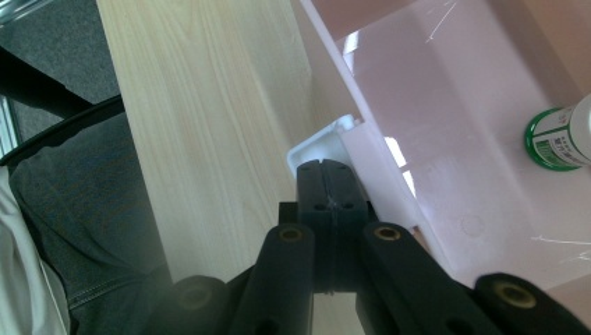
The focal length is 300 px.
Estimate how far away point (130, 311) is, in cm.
32.7
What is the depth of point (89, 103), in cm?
48.5
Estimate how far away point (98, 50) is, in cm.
99.7
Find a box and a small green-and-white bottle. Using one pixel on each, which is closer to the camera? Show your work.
Box: at (453, 173), depth ~ 19.8 cm
Small green-and-white bottle: at (558, 137), depth ~ 16.0 cm
Comparison: 16.0 < 19.8
Closer: small green-and-white bottle
